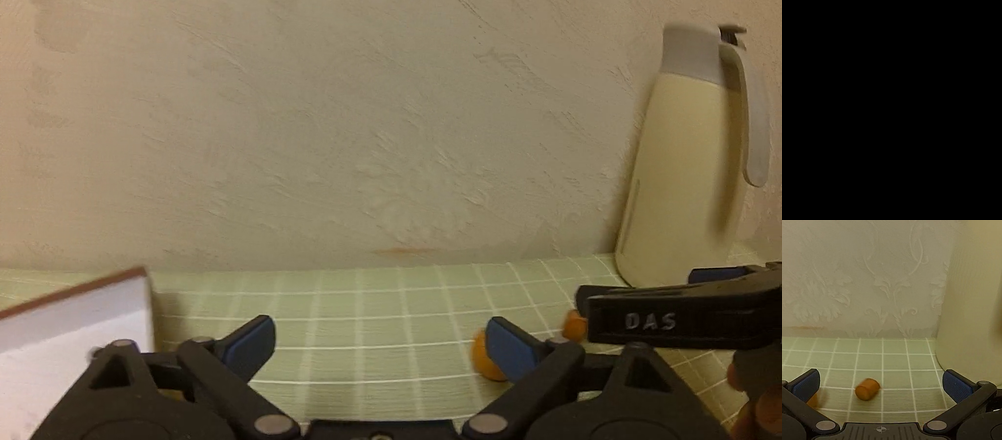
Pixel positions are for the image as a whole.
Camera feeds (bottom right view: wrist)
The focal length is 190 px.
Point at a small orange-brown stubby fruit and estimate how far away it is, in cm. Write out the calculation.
Position in the image: (868, 390)
Endpoints: (857, 398), (878, 381)
Apparent size = √((878 − 857)² + (398 − 381)²) = 27 px
True size ≈ 3.2 cm
Distance = focal length × true size ÷ apparent size = 190 × 3.2 ÷ 27 = 22.5 cm
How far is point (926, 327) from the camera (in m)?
0.340
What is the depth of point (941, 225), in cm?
25.1
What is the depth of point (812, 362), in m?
0.271
